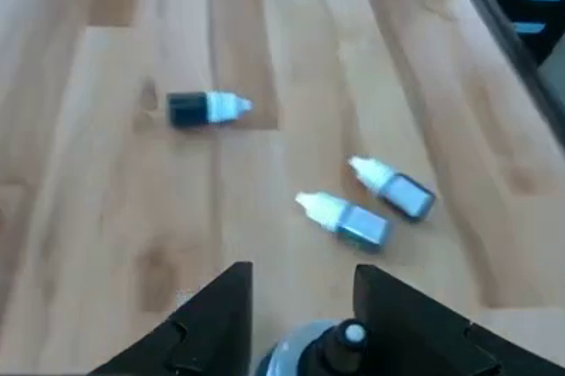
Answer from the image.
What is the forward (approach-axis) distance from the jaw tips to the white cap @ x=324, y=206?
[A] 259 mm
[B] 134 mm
B
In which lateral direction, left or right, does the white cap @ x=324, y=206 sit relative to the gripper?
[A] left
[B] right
B
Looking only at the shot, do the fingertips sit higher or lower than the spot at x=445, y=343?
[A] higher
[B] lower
A
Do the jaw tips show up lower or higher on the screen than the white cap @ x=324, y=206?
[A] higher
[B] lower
B
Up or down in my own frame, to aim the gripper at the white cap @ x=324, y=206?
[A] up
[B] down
B
